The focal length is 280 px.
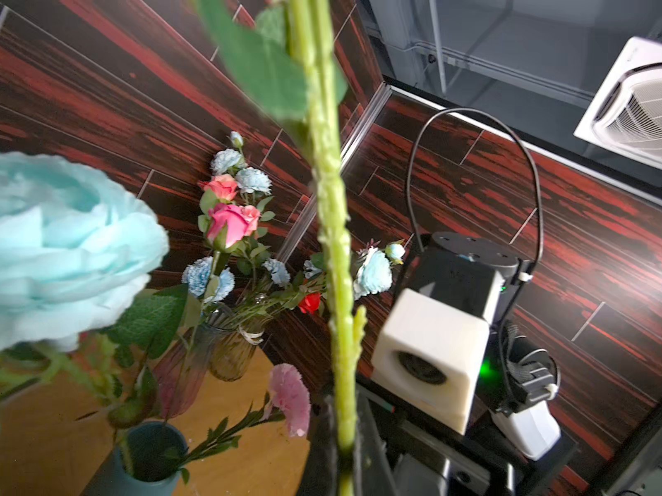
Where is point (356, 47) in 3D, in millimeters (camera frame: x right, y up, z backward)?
(72, 509, -758)

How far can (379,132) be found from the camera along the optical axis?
0.912 meters

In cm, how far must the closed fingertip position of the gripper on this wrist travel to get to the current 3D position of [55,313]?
10.5

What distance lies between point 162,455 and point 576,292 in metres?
0.816

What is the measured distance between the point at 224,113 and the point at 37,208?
1.909ft

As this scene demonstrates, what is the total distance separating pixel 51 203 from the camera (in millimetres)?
99

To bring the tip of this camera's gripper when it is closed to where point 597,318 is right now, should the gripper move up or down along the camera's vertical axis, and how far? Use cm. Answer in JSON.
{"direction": "down", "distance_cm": 9.3}

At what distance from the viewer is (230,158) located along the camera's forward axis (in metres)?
0.605

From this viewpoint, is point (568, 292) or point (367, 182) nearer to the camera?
point (568, 292)

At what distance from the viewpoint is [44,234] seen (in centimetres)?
9.5

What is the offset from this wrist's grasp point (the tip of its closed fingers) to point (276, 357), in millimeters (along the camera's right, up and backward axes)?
(-188, -301, -861)

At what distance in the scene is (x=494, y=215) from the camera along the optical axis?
2.385 ft

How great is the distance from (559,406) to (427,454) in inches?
27.69

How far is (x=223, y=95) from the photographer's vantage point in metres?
0.576

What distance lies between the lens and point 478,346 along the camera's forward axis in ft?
0.392

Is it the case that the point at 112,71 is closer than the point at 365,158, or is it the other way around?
the point at 112,71

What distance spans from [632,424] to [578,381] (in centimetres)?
10.8

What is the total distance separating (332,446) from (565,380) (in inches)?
30.71

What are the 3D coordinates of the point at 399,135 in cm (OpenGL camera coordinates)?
(22.0, 33.3, -88.1)

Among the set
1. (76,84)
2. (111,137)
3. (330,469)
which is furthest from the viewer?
(111,137)

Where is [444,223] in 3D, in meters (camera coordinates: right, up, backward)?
(0.323, 0.064, -0.780)

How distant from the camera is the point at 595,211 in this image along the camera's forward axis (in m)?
0.621

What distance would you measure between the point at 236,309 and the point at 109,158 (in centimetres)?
34.1

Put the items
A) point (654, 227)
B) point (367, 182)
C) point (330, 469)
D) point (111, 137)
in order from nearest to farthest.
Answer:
point (330, 469) → point (111, 137) → point (654, 227) → point (367, 182)

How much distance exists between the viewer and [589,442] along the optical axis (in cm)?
56.8

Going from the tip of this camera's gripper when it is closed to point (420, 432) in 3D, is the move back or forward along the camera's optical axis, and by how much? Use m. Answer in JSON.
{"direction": "forward", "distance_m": 0.045}
